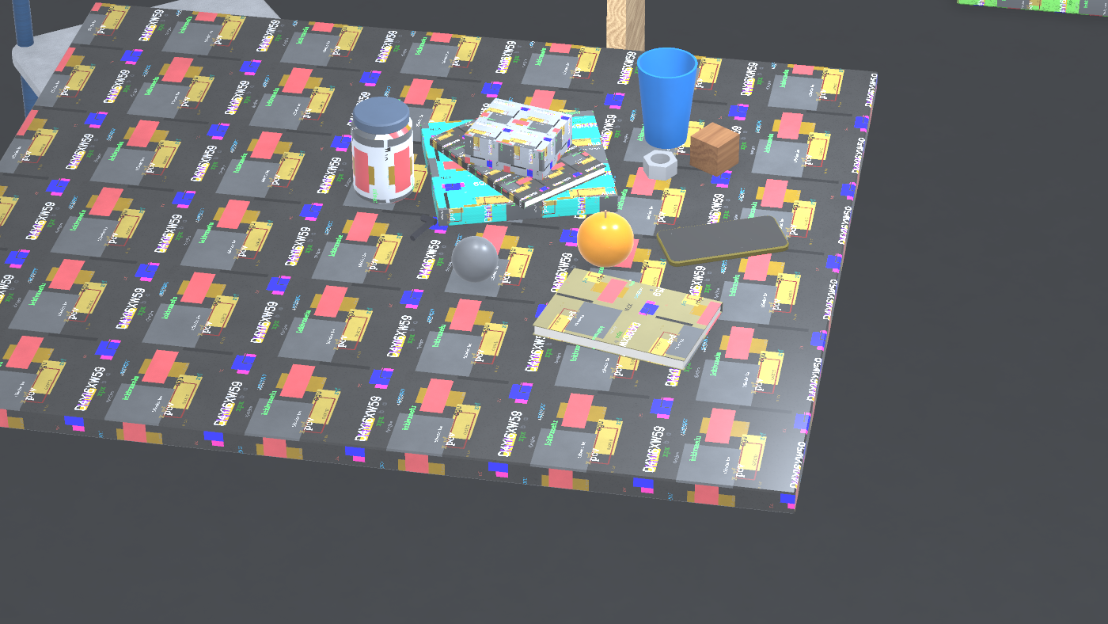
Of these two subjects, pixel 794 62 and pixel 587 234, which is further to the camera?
pixel 794 62

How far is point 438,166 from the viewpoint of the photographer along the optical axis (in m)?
4.124

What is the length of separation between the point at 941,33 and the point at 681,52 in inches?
86.72

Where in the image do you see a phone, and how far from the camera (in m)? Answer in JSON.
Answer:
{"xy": [722, 241], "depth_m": 4.012}

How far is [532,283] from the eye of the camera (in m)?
3.953

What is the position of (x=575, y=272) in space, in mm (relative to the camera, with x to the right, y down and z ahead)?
(26, -49, 3947)

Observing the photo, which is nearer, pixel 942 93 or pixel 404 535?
pixel 404 535

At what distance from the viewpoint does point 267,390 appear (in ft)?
12.379

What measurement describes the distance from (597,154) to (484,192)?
16.8 cm

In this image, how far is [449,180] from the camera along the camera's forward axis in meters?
4.098

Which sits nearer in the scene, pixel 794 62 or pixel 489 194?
pixel 489 194

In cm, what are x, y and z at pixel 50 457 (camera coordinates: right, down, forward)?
(-80.8, 23.3, 520.1)

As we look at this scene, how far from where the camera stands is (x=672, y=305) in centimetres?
388.8

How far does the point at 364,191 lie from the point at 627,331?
0.444m

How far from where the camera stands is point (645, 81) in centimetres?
415.0

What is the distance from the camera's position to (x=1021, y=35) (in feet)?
20.652

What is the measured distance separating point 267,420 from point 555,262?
0.463 meters

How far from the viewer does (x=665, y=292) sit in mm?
3910

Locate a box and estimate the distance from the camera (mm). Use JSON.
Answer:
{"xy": [518, 138], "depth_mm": 4074}
